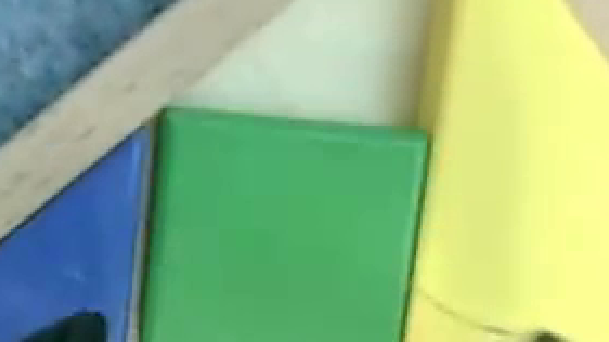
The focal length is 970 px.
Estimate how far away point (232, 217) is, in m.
0.130
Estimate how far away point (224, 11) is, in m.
0.126
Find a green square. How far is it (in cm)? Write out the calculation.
Position in the image: (287, 219)
Opposite edges: (147, 243), (410, 268)
Span in pixels = √((410 − 147)² + (268 − 243)²) = 264 px
Real span ≈ 3.6 cm
Distance = focal length × real span ÷ span in pixels = 970 × 3.6 ÷ 264 = 13.2 cm
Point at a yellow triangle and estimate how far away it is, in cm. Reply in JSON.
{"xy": [566, 224], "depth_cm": 13.3}
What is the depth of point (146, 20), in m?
0.133
